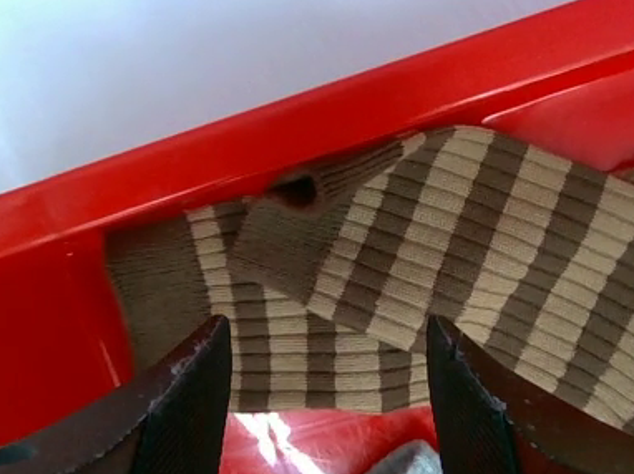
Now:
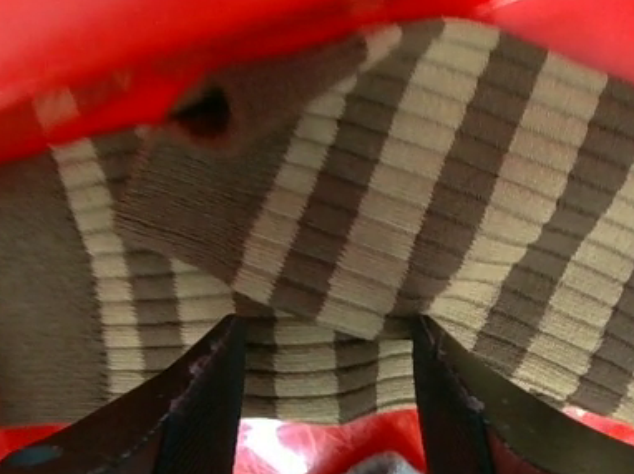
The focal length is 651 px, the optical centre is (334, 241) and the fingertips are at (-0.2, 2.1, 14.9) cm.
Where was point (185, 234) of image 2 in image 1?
[275, 268]
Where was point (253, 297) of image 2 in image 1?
[321, 315]
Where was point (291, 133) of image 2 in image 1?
[351, 200]
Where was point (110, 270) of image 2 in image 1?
[221, 297]
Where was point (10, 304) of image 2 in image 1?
[152, 320]
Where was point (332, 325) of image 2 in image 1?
[378, 336]
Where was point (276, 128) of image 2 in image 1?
[341, 197]
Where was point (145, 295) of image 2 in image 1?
[245, 315]
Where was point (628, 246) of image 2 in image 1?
[592, 282]
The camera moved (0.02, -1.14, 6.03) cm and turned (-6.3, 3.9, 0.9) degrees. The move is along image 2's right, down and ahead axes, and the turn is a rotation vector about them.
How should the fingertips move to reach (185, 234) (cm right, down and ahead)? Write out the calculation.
In image 1: (275, 268)
Lens distortion: small
Corrected for the turn = (275, 268) rotated by (6.3, -3.9, -0.9) degrees = (230, 198)
Parallax in x = 230 - 185 = 45 px
Pixels from centre = 230 - 334 = -104 px
Depth = (focal length · move right - pixels from centre · move ahead) / parallax = (651 · 0.02 - (-104) · 6.03) / 45 = (13.02 - (-627.12)) / 45 = 640.14 / 45 = 14.2 cm
Right of the camera = (x - centre x) · depth / focal length = (185 - 334) · 14.2 / 651 = -3.3 cm
Down from the camera = (y - centre y) · depth / focal length = (234 - 241) · 14.2 / 651 = -0.2 cm
Offset = (right, down, depth) - fingertips = (-3.3, -0.2, 14.2) - (-0.2, 2.1, 14.9) = (-3.1, -2.3, -0.7) cm
Between the fingers? no
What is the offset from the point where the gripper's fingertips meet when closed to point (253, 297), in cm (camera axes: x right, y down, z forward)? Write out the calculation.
In image 1: (321, 315)
Lens distortion: small
Corrected for the turn = (321, 315) rotated by (6.3, -3.9, -0.9) degrees = (277, 244)
Parallax in y = 244 - 297 = -53 px
Pixels from centre = 244 - 241 = 3 px
Depth = (focal length · move down - pixels from centre · move ahead) / parallax = (651 · (-1.14) - 3 · 6.03) / (-53) = (-742.14 - 18.09) / (-53) = -760.23 / (-53) = 14.3 cm
Right of the camera = (x - centre x) · depth / focal length = (253 - 334) · 14.3 / 651 = -1.8 cm
Down from the camera = (y - centre y) · depth / focal length = (297 - 241) · 14.3 / 651 = 1.2 cm
Offset = (right, down, depth) - fingertips = (-1.8, 1.2, 14.3) - (-0.2, 2.1, 14.9) = (-1.6, -0.9, -0.6) cm
Between the fingers? maybe
